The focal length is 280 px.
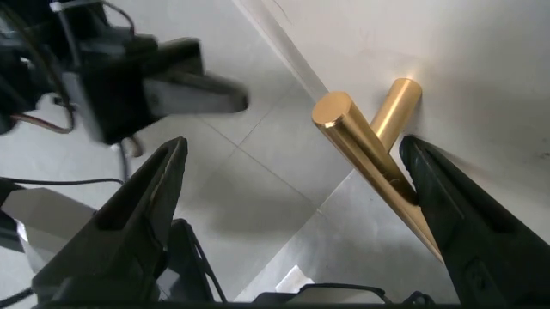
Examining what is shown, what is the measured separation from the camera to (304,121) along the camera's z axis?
68.1 centimetres

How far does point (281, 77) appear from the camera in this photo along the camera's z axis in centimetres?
58.0

